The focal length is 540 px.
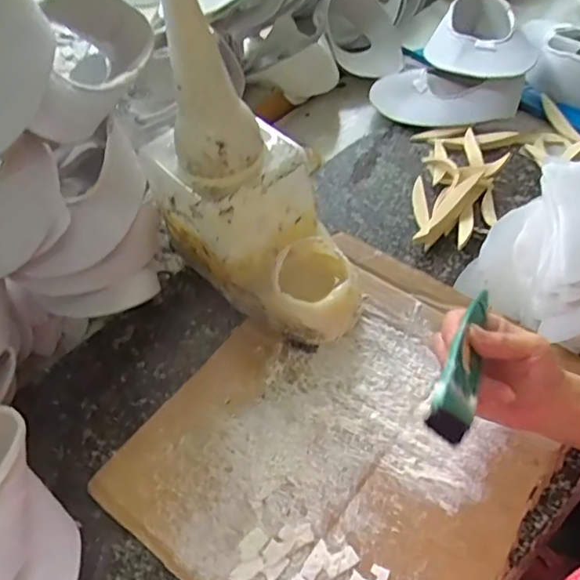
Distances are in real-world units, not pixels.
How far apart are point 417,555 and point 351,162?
0.41m

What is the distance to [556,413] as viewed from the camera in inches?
14.12

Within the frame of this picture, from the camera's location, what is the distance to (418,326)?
0.47 m

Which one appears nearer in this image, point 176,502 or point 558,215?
point 176,502

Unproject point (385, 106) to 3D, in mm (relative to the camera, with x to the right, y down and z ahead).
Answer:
(114, -217, 653)

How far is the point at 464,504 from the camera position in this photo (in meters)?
0.38

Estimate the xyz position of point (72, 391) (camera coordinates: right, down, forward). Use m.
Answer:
(-0.186, 0.088, 0.466)

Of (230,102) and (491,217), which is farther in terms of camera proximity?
(491,217)

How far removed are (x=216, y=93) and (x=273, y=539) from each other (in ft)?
1.05

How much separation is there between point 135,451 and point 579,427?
0.33 metres

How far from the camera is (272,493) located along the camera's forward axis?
39.0 cm

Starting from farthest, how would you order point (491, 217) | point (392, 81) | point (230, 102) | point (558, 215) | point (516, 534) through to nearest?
point (392, 81) → point (491, 217) → point (558, 215) → point (230, 102) → point (516, 534)

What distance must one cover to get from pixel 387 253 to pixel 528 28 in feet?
1.25

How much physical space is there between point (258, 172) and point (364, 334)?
0.16 metres

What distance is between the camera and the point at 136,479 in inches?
16.08

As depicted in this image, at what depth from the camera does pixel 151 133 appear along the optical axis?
2.103ft

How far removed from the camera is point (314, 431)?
41.8 centimetres

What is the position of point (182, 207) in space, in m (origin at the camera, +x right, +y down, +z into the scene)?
(-0.088, -0.067, 0.452)

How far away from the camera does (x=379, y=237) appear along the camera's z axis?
0.54 meters

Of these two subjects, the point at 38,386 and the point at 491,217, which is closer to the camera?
the point at 38,386

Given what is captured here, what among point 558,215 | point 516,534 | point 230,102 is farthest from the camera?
point 558,215

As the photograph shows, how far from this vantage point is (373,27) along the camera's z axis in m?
0.75

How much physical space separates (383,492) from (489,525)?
77mm
